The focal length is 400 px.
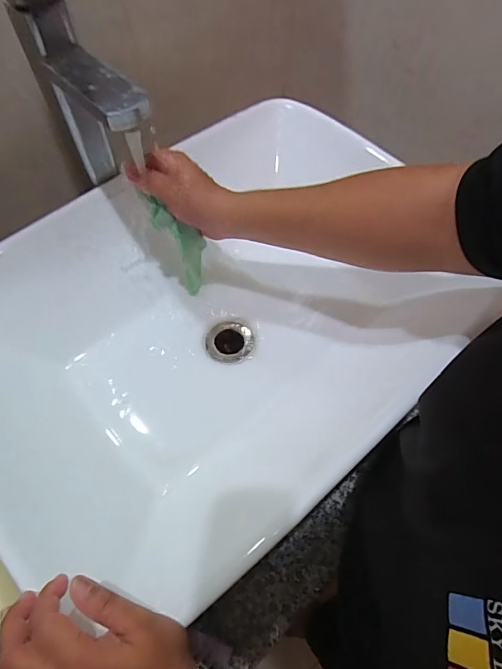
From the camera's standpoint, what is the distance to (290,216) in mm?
412

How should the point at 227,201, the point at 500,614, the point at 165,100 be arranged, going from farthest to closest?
the point at 165,100 > the point at 227,201 > the point at 500,614

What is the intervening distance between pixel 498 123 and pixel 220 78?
0.398 m

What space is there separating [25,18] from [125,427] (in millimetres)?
373

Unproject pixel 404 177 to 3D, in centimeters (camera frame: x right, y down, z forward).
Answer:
(13.1, -13.0, 36.4)

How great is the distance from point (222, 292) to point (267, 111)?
0.854 feet

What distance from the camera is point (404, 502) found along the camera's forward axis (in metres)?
0.312

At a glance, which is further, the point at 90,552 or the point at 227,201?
the point at 227,201

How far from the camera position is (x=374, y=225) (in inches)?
14.70

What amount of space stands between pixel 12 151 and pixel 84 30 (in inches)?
6.52

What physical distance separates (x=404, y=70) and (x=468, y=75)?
0.093 m

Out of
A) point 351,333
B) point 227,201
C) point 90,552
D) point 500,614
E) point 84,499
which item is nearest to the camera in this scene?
point 500,614

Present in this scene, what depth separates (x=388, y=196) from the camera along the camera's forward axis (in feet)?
1.194

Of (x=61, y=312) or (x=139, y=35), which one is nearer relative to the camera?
(x=61, y=312)

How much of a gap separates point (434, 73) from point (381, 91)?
0.256 ft

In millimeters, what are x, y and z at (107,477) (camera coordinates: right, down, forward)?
(-143, 145, 382)

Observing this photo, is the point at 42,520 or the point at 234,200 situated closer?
the point at 42,520

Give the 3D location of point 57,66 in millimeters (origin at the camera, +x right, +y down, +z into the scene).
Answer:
(-173, -233, 396)

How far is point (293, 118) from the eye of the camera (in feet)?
1.950

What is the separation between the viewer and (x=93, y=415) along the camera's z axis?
420mm

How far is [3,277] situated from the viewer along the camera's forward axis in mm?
458

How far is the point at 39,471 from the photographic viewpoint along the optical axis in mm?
363

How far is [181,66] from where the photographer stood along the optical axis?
2.031ft
